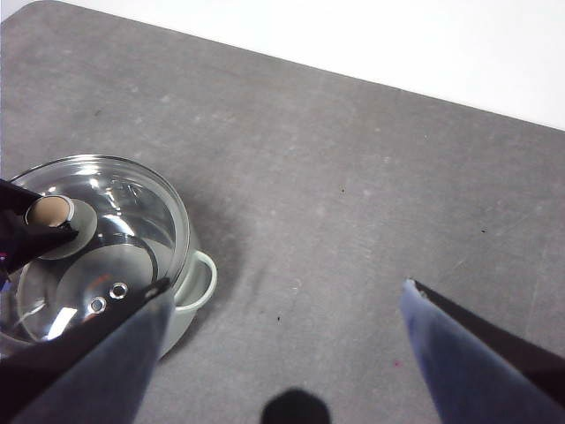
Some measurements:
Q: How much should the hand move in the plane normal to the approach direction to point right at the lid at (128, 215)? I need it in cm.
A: Left by 20.8 cm; down by 12.1 cm
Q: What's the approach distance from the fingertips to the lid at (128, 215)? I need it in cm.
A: 36.5 cm
